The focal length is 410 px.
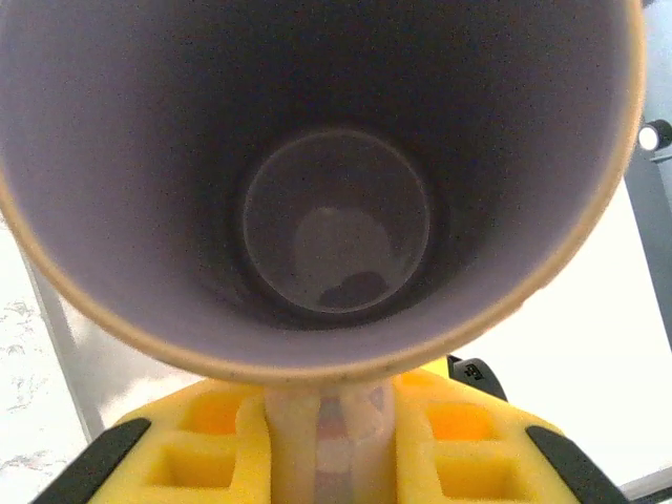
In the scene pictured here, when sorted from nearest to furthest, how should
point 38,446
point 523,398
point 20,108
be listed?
point 20,108
point 38,446
point 523,398

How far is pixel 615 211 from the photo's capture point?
699mm

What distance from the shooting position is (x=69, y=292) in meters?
0.05

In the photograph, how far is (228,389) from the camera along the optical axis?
0.07 meters

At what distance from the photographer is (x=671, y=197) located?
222.9cm

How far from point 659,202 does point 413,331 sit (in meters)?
2.84

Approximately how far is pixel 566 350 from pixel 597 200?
0.78m

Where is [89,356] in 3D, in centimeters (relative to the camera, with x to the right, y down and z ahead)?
(-38.7, 16.8, 64.4)

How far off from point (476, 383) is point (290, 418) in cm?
20.4

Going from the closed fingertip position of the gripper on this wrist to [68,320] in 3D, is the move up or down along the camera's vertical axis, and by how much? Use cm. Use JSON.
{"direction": "down", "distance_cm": 8.1}

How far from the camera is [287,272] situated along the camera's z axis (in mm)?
140

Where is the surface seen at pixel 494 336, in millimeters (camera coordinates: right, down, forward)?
(269, 146, 691)

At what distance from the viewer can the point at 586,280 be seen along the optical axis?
699mm

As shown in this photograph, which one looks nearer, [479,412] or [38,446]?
[479,412]

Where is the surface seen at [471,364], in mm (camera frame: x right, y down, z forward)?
(82, 69, 245)

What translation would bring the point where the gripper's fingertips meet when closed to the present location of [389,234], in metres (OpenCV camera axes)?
(0.017, -0.035, 0.042)

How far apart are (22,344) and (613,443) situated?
92.6 cm

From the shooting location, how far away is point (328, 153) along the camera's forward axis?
138 millimetres

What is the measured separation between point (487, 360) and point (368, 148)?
0.65 metres

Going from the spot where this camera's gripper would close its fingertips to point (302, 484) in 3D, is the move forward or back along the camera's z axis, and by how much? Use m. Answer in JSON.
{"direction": "back", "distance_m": 0.045}

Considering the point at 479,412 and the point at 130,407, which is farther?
the point at 130,407

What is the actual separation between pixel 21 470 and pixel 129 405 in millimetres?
203

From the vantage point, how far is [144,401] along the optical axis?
652mm

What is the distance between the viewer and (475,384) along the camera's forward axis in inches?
9.41

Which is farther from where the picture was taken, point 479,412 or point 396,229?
point 396,229

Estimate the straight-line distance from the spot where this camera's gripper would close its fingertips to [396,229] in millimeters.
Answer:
59

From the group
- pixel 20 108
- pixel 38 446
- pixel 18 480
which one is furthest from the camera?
pixel 38 446
